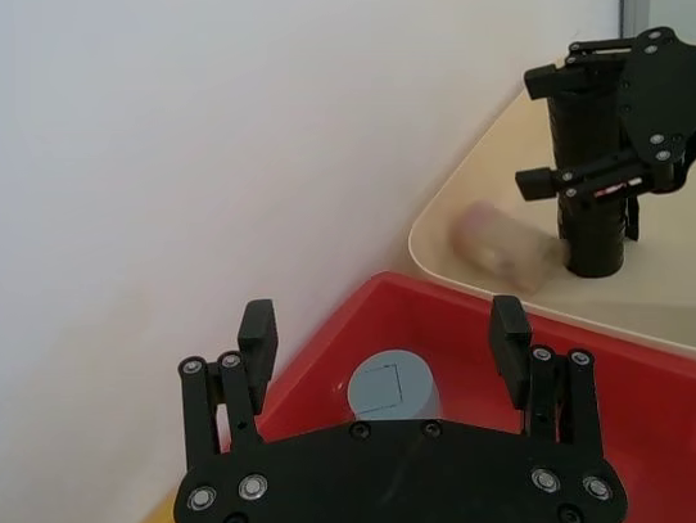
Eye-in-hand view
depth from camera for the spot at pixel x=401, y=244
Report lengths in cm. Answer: 40.9 cm
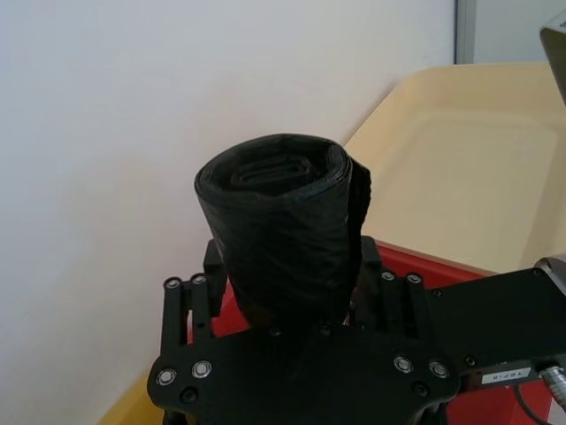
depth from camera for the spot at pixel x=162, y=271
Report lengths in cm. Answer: 27.4 cm
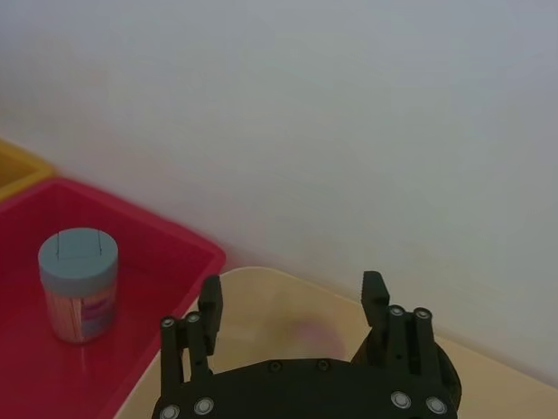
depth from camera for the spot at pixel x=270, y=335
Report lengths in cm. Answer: 31.6 cm
